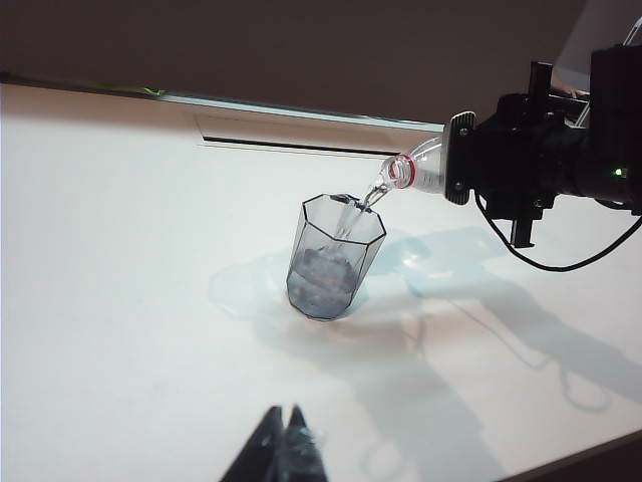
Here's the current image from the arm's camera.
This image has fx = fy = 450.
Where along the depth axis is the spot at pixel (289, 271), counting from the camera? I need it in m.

0.455m.

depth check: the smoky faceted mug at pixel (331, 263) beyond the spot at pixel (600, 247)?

Nope.

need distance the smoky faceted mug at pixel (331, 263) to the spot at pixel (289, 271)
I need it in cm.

6.3cm.

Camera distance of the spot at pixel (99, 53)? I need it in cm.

69.7cm.

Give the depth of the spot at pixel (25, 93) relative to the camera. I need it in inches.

26.3in.

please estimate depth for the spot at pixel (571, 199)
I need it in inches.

36.4in.

